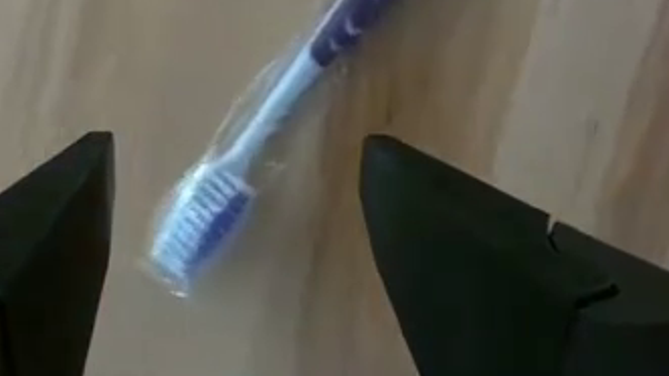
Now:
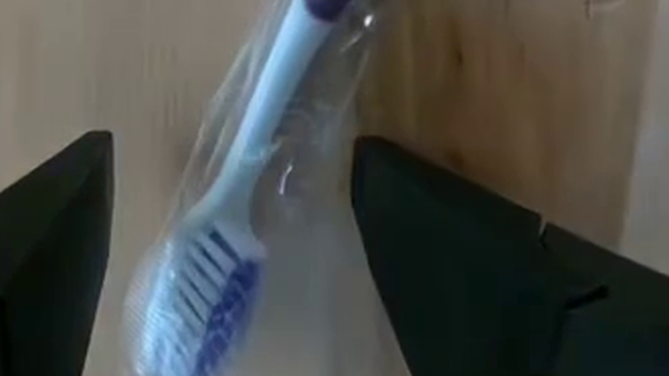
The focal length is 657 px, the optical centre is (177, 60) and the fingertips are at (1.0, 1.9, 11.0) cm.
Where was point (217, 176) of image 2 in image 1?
[233, 145]
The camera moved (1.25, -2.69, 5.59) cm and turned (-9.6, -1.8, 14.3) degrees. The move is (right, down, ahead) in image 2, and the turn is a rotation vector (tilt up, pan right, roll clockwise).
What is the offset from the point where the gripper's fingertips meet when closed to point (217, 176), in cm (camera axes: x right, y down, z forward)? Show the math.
Same point in image 1: (233, 145)
Lens distortion: small
With the camera's turn undone = (233, 145) rotated by (9.6, 1.8, -14.3) degrees = (259, 17)
Disparity in y = 17 − 176 = -159 px
Pixels from centre = 17 − 60 = -43 px
Depth = (focal length × move down − pixels from centre × move ahead) ÷ disparity = (657 × (-2.69) − (-43) × 5.59) ÷ (-159) = (-1767.33 − (-240.37)) ÷ (-159) = -1526.96 ÷ (-159) = 9.6 cm
Right of the camera = (x − centre x) × depth ÷ focal length = (217 − 177) × 9.6 ÷ 657 = 0.6 cm
Down from the camera = (y − centre y) × depth ÷ focal length = (176 − 60) × 9.6 ÷ 657 = 1.7 cm
From the fingertips = (right, down, depth) − fingertips = (0.6, 1.7, 9.6) − (1.0, 1.9, 11.0) = (-0.4, -0.2, -1.4) cm
Would the fingertips close on that exact spot? yes
